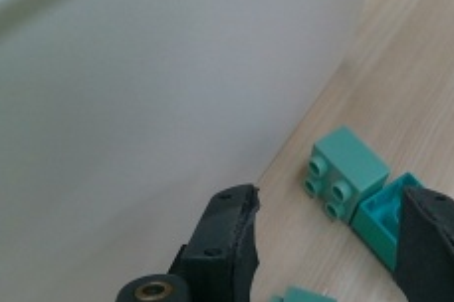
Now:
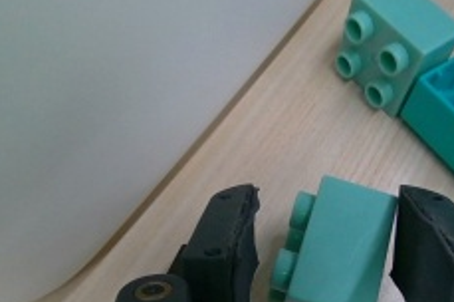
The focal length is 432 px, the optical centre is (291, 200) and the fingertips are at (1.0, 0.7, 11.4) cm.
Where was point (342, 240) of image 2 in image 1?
out of view
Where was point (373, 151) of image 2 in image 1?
[331, 252]
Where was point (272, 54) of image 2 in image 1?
[262, 174]
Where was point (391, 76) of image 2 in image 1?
[340, 202]
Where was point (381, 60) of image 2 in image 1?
[333, 191]
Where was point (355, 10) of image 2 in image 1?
[314, 155]
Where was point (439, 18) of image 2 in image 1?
[373, 162]
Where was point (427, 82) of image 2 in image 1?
[365, 207]
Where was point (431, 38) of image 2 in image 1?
[366, 179]
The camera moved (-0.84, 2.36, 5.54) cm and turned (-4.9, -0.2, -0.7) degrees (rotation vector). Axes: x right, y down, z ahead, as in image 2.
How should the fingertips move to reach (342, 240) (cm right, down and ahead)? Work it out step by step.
Same point in image 1: out of view, so can't triangulate
Depth ≈ 9.7 cm
Right of the camera = (x − centre x) × depth / focal length = (342 − 291) × 9.7 / 432 = 1.1 cm
Down from the camera = (y − centre y) × depth / focal length = (240 − 200) × 9.7 / 432 = 0.9 cm
From the fingertips = (right, down, depth) − fingertips = (1.1, 0.9, 9.7) − (1.0, 0.7, 11.4) = (0.1, 0.2, -1.7) cm
Would closing now pinch that exact spot? yes
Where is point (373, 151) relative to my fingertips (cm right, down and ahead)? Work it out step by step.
Same point in image 1: (331, 252)
Lens distortion: small
Without the rotation = (331, 252) rotated by (4.9, 0.2, 0.7) degrees = (332, 215)
Disparity in y = 215 − 151 = 64 px
Pixels from centre = 215 − 200 = 15 px
Depth = (focal length × move down − pixels from centre × move ahead) / disparity = (432 × 2.36 − 15 × 5.54) / 64 = (1019.52 − 83.1) / 64 = 936.42 / 64 = 14.6 cm
Right of the camera = (x − centre x) × depth / focal length = (373 − 291) × 14.6 / 432 = 2.8 cm
Down from the camera = (y − centre y) × depth / focal length = (151 − 200) × 14.6 / 432 = -1.7 cm
From the fingertips = (right, down, depth) − fingertips = (2.8, -1.7, 14.6) − (1.0, 0.7, 11.4) = (1.8, -2.4, 3.2) cm
Would closing now pinch that exact spot? no
